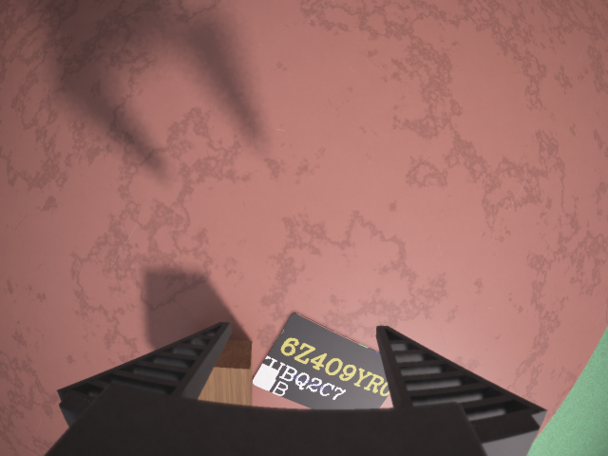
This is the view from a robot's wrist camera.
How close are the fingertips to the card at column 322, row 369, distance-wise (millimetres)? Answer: 80
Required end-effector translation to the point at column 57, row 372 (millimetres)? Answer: left 175; down 63; forward 20
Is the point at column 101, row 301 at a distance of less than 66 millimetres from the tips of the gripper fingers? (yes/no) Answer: no
